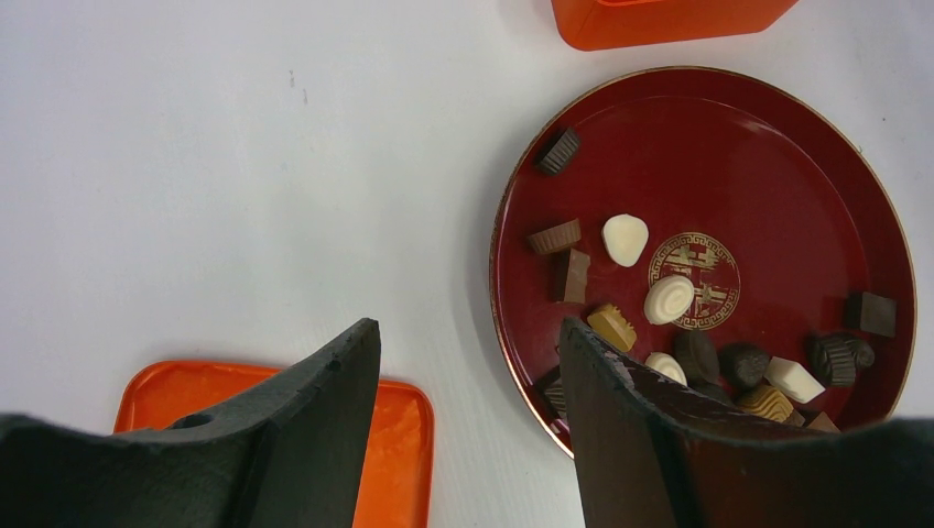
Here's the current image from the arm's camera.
- Determine which of the orange lid located at (176, 387) and the red plate located at (712, 158) is farther from the gripper's fingertips and name it.
= red plate
- which is closer to the gripper's fingertips, the round tan emblem located at (692, 255) or the chocolate located at (870, 308)? give the object's name.
= round tan emblem
- Does a forward move of 17 inches take the gripper's fingertips past the orange box located at (601, 24)?
= Yes
- in the image, relative to the orange box located at (601, 24), is the chocolate located at (870, 308) left or right?
= right
